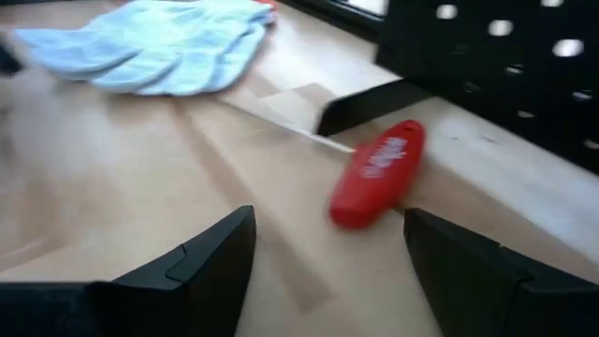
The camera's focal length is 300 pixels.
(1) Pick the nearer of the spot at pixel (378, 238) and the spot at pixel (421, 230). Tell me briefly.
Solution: The spot at pixel (421, 230) is nearer.
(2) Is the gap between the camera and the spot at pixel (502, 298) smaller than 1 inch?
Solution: nope
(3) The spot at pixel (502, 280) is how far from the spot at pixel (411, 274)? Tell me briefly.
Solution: Roughly 2 inches.
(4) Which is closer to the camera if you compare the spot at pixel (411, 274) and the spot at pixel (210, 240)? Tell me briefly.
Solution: It looks like the spot at pixel (210, 240) is nearer.
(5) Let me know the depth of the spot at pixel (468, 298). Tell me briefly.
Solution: It's about 3 inches away.
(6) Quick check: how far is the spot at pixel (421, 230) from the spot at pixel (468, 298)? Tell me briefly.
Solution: It's about 1 inch.
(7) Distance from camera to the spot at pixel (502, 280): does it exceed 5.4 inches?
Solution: nope
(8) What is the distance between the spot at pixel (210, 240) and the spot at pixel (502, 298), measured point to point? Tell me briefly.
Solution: Estimated: 3 inches.
